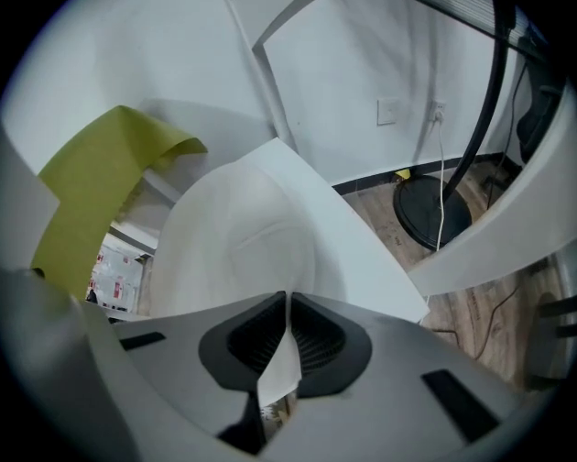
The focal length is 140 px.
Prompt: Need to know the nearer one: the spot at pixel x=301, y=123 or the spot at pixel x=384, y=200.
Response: The spot at pixel x=301, y=123.

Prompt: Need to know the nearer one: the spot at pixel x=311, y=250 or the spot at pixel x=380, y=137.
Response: The spot at pixel x=311, y=250.

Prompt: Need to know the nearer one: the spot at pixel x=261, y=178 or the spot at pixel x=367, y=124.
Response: The spot at pixel x=261, y=178.

